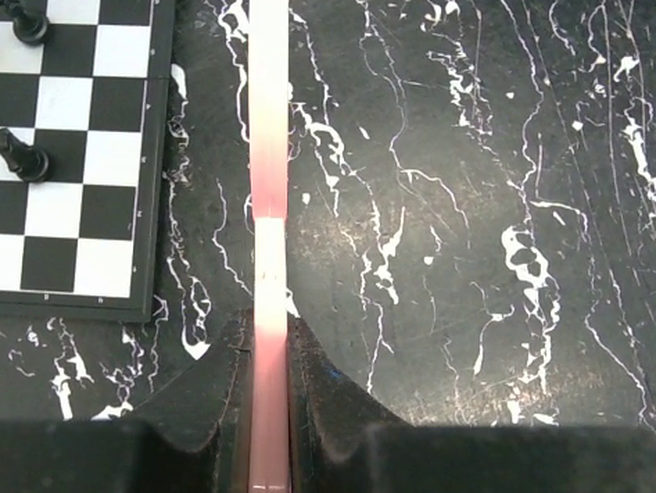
The distance from the camera to the spot at pixel (393, 385) is 35.5 cm.
As the crow flies, the brush handle at (269, 134) to the spot at pixel (393, 385) is 25.8 cm.
The depth of the spot at pixel (38, 142) is 33.9 cm.
The z-distance from the camera to the brush handle at (269, 134) is 13.3 cm.
In camera coordinates, the spot at pixel (547, 75) has a depth of 38.5 cm.
The distance from the camera to the spot at pixel (294, 182) is 36.7 cm.
In camera coordinates, the spot at pixel (358, 129) has a depth of 37.4 cm.
The distance separating the spot at pixel (107, 350) and the spot at pixel (38, 142) is roughly 14.4 cm.
